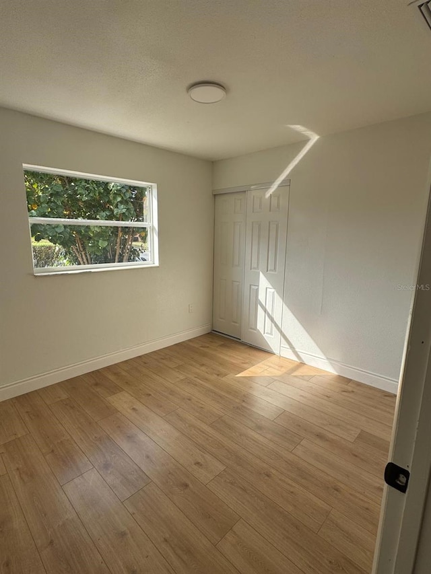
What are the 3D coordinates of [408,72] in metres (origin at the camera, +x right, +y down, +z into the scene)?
(1.18, -1.32, 1.72)

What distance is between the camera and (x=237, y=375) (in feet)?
9.92

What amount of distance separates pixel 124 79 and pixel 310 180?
200 cm

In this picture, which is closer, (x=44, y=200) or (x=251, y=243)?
(x=44, y=200)

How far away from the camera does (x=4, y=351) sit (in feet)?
8.14

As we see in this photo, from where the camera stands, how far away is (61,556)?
4.27 feet

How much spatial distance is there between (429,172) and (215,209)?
12.1 ft

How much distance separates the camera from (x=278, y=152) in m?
3.22

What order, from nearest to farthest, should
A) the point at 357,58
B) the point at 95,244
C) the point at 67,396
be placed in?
the point at 357,58 → the point at 67,396 → the point at 95,244

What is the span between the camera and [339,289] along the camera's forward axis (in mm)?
2930

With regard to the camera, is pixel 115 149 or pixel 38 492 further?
pixel 115 149

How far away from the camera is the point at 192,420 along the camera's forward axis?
2279 mm

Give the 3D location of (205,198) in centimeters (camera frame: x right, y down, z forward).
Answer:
(-15, -124, 395)

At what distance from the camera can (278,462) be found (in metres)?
1.86

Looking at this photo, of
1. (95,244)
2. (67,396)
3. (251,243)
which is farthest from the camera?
(251,243)

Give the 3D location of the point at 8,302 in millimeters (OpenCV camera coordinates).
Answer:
(-1814, 136, 2461)

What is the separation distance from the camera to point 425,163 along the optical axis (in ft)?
7.55

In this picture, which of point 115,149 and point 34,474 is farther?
point 115,149

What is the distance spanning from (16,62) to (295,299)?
3.03 metres

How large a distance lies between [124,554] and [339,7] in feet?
8.79

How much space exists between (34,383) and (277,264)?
9.35ft

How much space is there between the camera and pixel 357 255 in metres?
2.77

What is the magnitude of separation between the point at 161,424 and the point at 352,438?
57.3 inches
